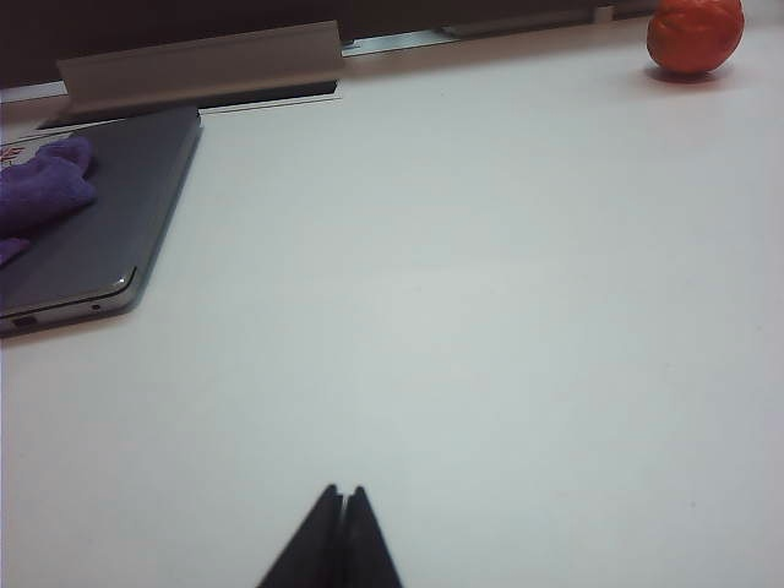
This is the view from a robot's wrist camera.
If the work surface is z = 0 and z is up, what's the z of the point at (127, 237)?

2.1 centimetres

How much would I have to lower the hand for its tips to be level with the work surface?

11.5 centimetres

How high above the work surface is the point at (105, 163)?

2.1 centimetres

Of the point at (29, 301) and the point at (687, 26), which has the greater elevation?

the point at (687, 26)

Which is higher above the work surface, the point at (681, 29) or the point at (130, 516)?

the point at (681, 29)

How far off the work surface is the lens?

20.1 centimetres

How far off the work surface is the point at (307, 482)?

0.0 centimetres

